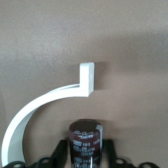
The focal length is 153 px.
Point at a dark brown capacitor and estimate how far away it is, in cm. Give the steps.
Position in the image: (85, 149)
Edge pixels: (69, 149), (102, 149)
Apparent size = 102 - 69 = 33 px
Actual size: about 2.9 cm
Distance = focal length * actual size / apparent size = 153 * 2.9 / 33 = 13.4 cm
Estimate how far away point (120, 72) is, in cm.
13.4
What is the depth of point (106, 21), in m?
0.123
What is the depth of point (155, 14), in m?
0.118
